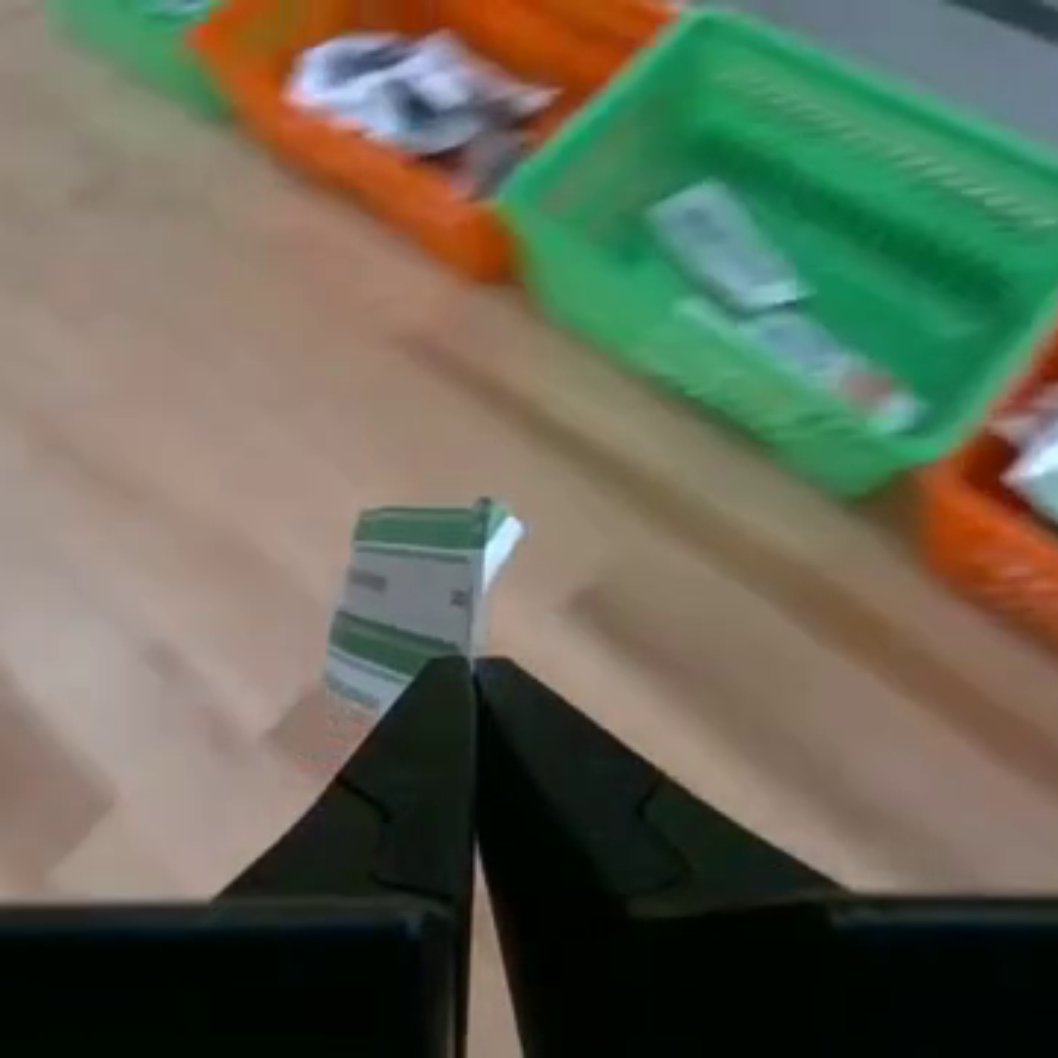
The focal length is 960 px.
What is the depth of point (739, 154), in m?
0.345
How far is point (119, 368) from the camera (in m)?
0.363
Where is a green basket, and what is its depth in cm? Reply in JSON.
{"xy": [944, 233], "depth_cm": 30.9}
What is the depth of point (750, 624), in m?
0.288
